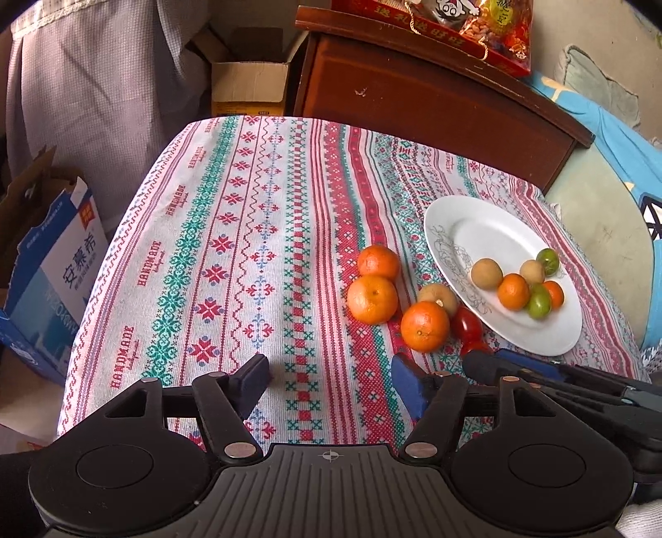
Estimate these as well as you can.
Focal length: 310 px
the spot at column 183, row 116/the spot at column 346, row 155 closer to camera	The spot at column 346, row 155
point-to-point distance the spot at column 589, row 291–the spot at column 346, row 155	36.3 centimeters
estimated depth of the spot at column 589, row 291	30.4 centimeters
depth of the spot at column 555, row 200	44.1 centimeters
